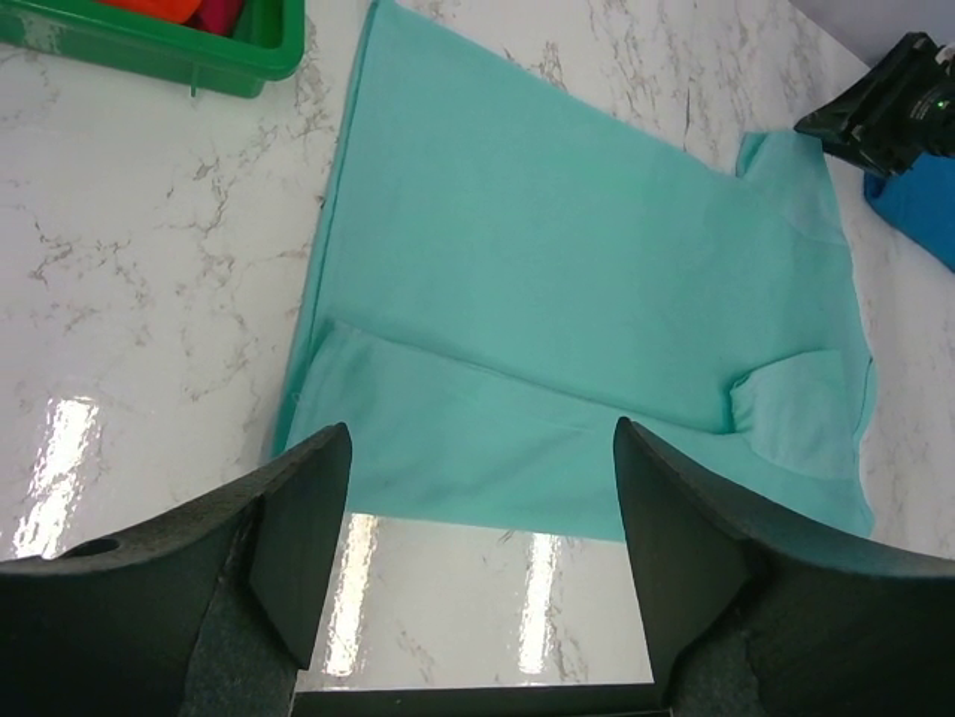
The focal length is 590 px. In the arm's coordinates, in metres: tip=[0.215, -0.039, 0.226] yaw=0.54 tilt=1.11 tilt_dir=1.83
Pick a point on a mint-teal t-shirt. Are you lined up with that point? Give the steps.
Mint-teal t-shirt: pixel (597, 269)
Where the gripper would land if it went straight down: (303, 447)
Error right in the image ~ 0.221 m
Error up in the image ~ 0.139 m
Image right, in the arm's axes = (cos(yaw), sin(yaw)) = (cos(0.54), sin(0.54)) = (0.858, 0.514)
Image up, in the arm's axes = (-sin(yaw), cos(yaw)) = (-0.514, 0.858)
Move = error right * image right + error up * image up = 0.221 * (0.858, 0.514) + 0.139 * (-0.514, 0.858) = (0.118, 0.233) m
Goal = tip + move = (0.215, -0.039) + (0.118, 0.233) = (0.333, 0.194) m
Length of the move = sqrt(0.118**2 + 0.233**2) = 0.261 m
Lined up (within 0.02 m)? 0.261 >= 0.02, so no
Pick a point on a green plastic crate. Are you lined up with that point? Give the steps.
Green plastic crate: pixel (151, 51)
Where the gripper would land if it went straight down: (303, 447)
Error right in the image ~ -0.092 m
Error up in the image ~ 0.199 m
Image right, in the arm's axes = (cos(yaw), sin(yaw)) = (cos(0.54), sin(0.54)) = (0.858, 0.514)
Image up, in the arm's axes = (-sin(yaw), cos(yaw)) = (-0.514, 0.858)
Move = error right * image right + error up * image up = -0.092 * (0.858, 0.514) + 0.199 * (-0.514, 0.858) = (-0.181, 0.123) m
Goal = tip + move = (0.215, -0.039) + (-0.181, 0.123) = (0.034, 0.084) m
Length of the move = sqrt((-0.181)**2 + 0.123**2) = 0.219 m
Lined up (within 0.02 m)? 0.219 >= 0.02, so no
